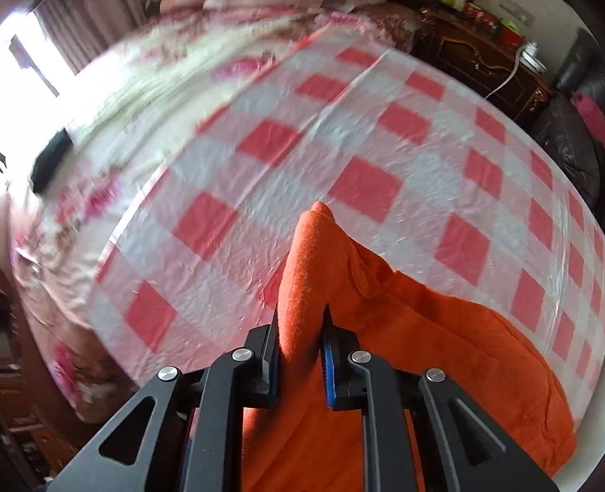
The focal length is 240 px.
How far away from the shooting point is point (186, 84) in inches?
18.39

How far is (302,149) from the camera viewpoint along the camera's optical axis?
0.765 ft

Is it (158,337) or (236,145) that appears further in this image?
(236,145)

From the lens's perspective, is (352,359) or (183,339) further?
(183,339)

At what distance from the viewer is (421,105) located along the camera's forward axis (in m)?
0.25

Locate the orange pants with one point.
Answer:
(438, 363)

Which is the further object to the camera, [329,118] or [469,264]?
[329,118]

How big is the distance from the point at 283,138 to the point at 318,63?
0.16 m

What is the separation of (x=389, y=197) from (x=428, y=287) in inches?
3.54

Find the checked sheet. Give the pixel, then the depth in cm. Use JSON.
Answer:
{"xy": [341, 148], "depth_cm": 23.1}

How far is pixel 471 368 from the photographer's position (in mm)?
151

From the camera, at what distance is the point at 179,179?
23.4 centimetres

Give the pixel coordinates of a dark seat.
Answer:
(568, 148)

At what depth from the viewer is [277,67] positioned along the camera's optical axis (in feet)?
0.92

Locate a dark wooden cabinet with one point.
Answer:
(478, 58)

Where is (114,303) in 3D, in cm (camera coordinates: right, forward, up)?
(-20.7, 20.0, -6.2)

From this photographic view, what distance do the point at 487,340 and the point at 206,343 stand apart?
250 mm

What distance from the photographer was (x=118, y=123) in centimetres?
45.7

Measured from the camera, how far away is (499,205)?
204 mm

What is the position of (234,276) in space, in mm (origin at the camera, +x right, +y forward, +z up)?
(-58, 201, -26)

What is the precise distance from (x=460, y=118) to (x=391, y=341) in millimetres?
295
